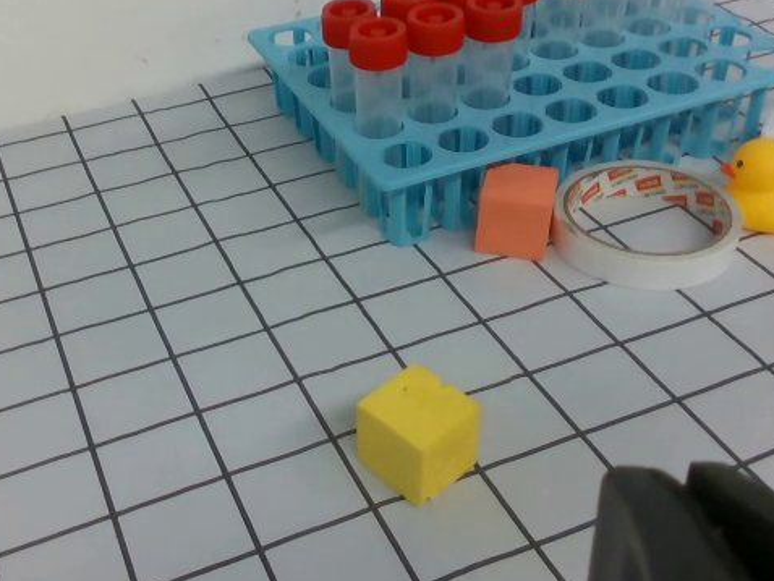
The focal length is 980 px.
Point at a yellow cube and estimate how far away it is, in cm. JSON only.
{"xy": [416, 423], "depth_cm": 37.8}
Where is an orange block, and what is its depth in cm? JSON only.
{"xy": [517, 195], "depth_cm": 49.7}
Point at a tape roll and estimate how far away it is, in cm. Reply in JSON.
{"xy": [593, 256], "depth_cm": 49.7}
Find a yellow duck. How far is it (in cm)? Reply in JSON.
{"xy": [769, 191], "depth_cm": 51.1}
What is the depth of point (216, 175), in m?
0.60
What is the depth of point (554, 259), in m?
0.51
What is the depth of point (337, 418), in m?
0.43
